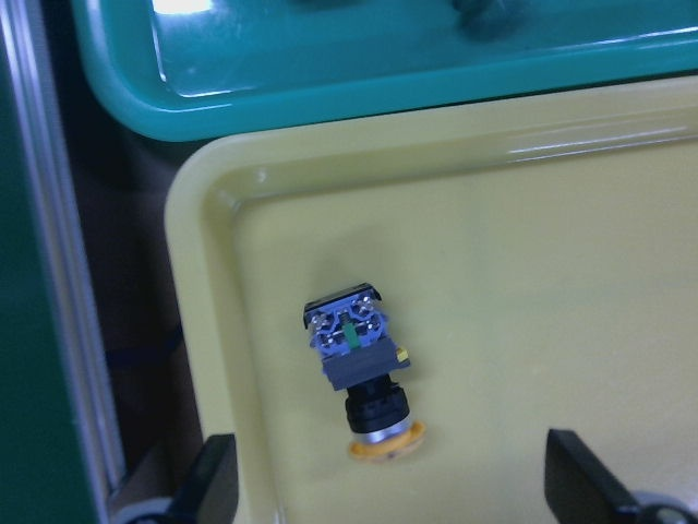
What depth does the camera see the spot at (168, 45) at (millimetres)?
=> 234
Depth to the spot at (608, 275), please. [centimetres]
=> 25.5
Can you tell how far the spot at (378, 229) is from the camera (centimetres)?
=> 24.6
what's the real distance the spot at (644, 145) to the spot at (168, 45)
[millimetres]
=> 236
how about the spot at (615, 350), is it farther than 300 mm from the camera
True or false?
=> False.
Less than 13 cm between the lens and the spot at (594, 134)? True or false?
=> False.
